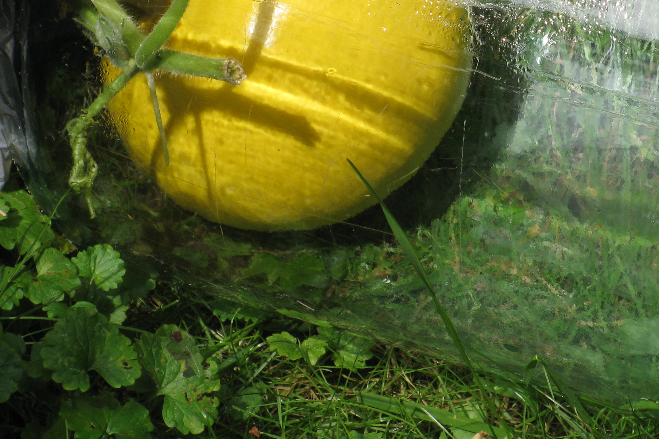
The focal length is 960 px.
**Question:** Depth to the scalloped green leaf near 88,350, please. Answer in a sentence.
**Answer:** The depth of the scalloped green leaf near 88,350 is 28 centimeters.

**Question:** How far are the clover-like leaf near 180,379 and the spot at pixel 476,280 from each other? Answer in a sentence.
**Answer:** The Euclidean distance from the clover-like leaf near 180,379 to the spot at pixel 476,280 measures 10 centimeters.

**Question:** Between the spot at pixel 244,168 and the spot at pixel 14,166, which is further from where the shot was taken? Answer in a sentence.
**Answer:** When the spot at pixel 14,166 and the spot at pixel 244,168 are compared by camera distance, the farther is the spot at pixel 14,166.

